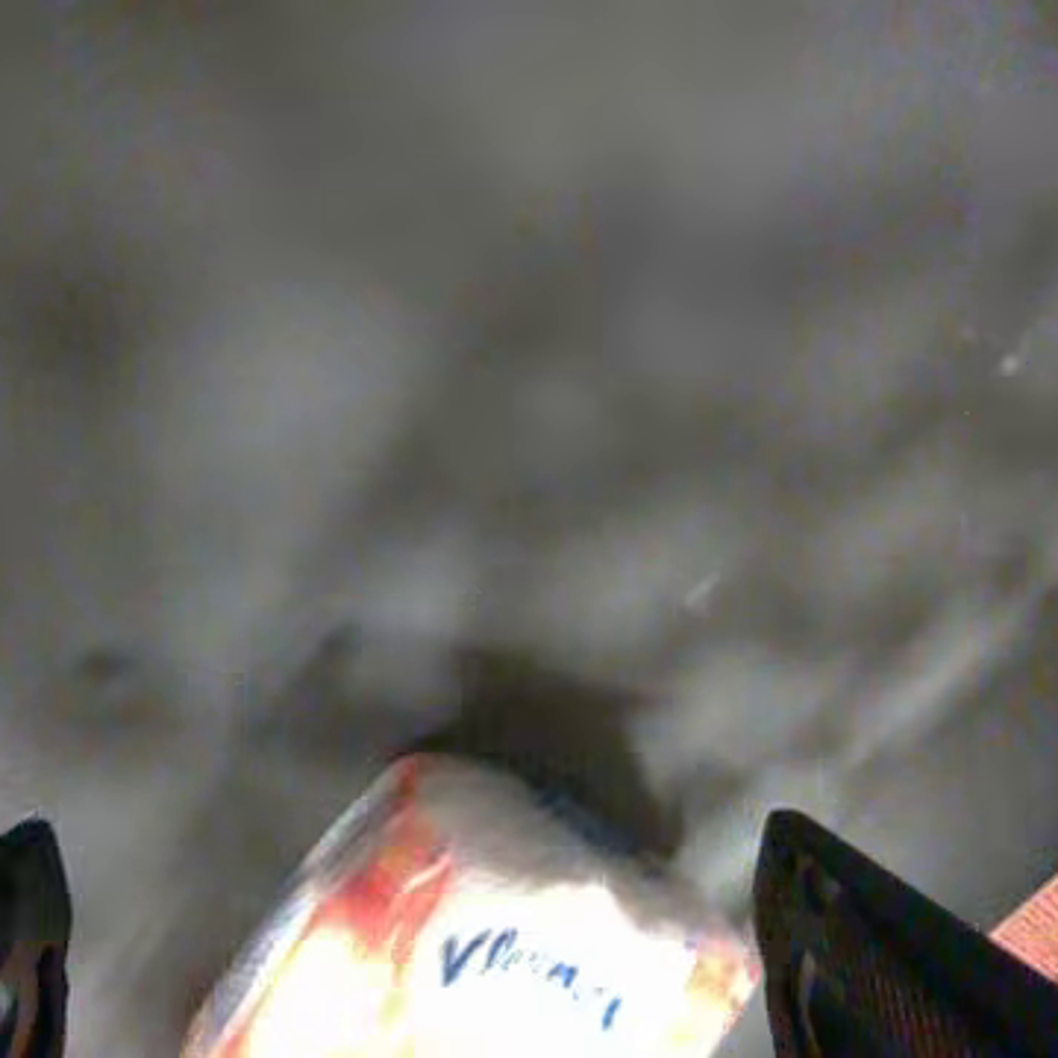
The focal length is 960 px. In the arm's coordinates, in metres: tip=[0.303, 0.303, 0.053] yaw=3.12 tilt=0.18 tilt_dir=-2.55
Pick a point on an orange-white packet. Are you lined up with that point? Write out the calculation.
Orange-white packet: pixel (474, 941)
Where the gripper would land: (370, 689)
Error right in the image: about 0.010 m
Error up in the image: about -0.023 m
Image right, in the arm's axes = (cos(yaw), sin(yaw)) = (cos(3.12), sin(3.12)) = (-1.000, 0.022)
Image up, in the arm's axes = (-sin(yaw), cos(yaw)) = (-0.022, -1.000)
Move = error right * image right + error up * image up = 0.010 * (-1.000, 0.022) + (-0.023) * (-0.022, -1.000) = (-0.009, 0.023) m
New position = tip + move = (0.303, 0.303) + (-0.009, 0.023) = (0.294, 0.326) m
Distance to move = sqrt((-0.009)^2 + 0.023^2) = 0.025 m
Lined up (within 0.02 m)? 0.025 >= 0.02, so no
